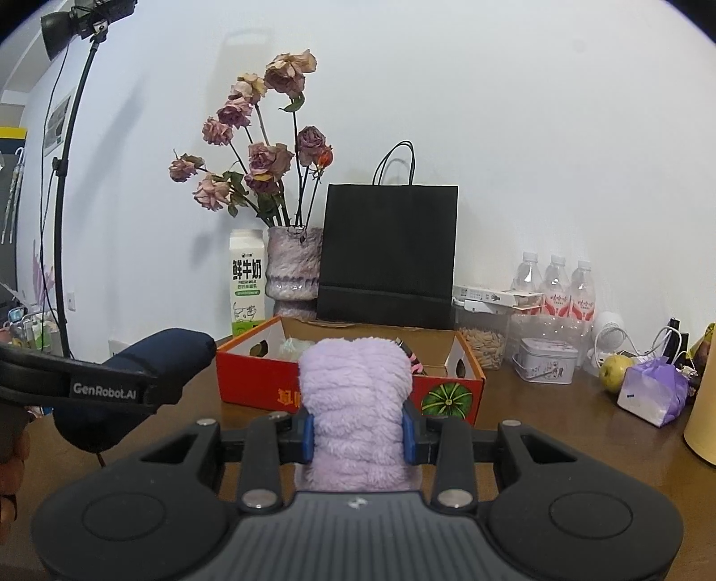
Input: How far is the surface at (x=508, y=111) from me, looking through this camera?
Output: 0.550 meters, roughly.
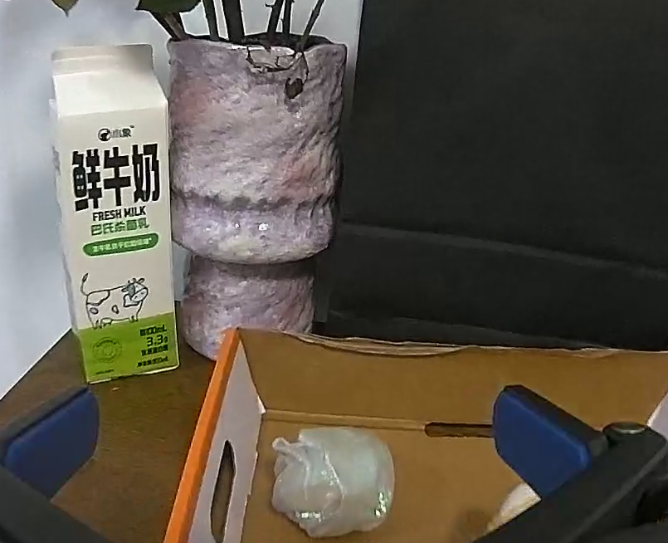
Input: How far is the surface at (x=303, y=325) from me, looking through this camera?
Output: 0.464 meters, roughly.
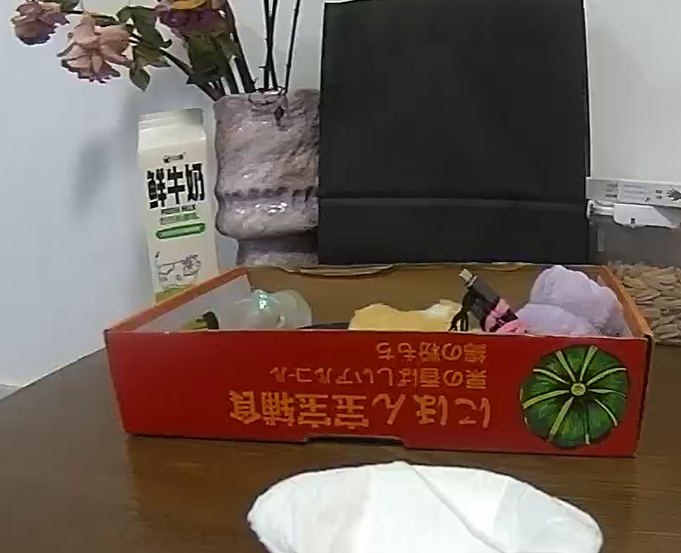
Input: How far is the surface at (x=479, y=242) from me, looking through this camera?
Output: 0.568 meters, roughly.
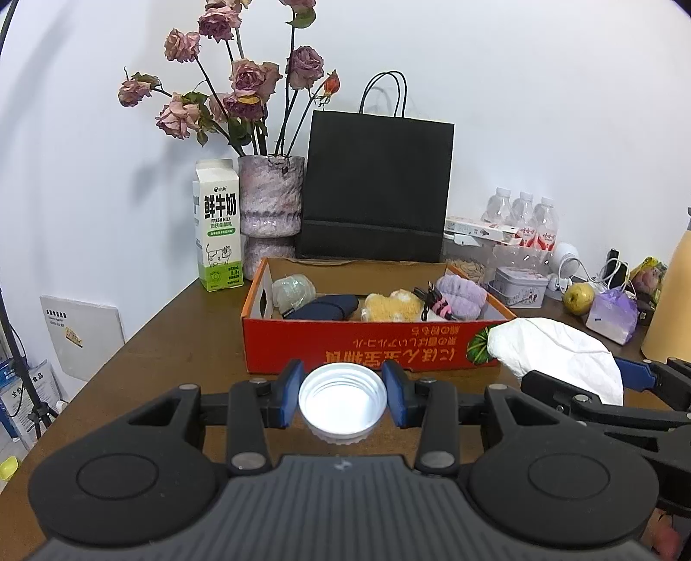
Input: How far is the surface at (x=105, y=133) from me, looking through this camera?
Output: 0.585 meters, roughly.
